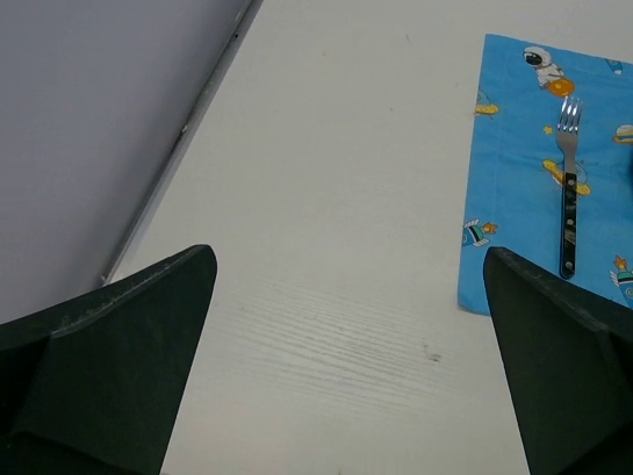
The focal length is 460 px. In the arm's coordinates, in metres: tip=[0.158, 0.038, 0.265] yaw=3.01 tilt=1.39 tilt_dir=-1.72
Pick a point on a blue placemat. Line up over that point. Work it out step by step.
Blue placemat: at (631, 263)
Where the gripper would land: (339, 375)
Offset right in the picture ≈ 0.281 m
Offset up in the picture ≈ 0.106 m
Picture right, in the arm's axes = (cos(yaw), sin(yaw)) = (cos(3.01), sin(3.01)) = (-0.991, 0.131)
Picture up, in the arm's axes = (-sin(yaw), cos(yaw)) = (-0.131, -0.991)
Move = offset right · picture right + offset up · picture up = 0.281 · (-0.991, 0.131) + 0.106 · (-0.131, -0.991) = (-0.292, -0.068) m
Goal = tip + move = (0.158, 0.038) + (-0.292, -0.068) = (-0.134, -0.030) m
Distance to move = √((-0.292)² + (-0.068)²) = 0.300 m
Lined up before the move (within 0.02 m)? 0.300 ≥ 0.02, so no
